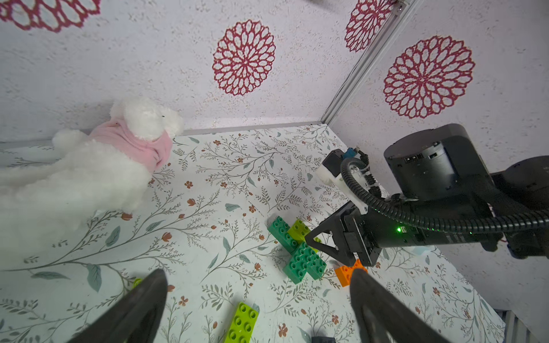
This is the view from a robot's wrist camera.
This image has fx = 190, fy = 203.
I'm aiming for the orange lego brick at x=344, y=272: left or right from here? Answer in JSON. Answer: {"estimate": "right"}
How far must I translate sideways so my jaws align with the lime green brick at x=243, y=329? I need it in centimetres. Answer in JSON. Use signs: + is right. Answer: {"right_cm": -2.5}
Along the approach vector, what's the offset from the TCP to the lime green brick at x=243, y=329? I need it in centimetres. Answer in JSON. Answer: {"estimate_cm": 8.4}
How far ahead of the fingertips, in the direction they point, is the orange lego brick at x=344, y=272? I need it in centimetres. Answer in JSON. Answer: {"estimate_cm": 19.2}
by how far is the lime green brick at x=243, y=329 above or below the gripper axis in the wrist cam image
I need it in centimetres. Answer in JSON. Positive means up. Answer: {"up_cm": -22.4}
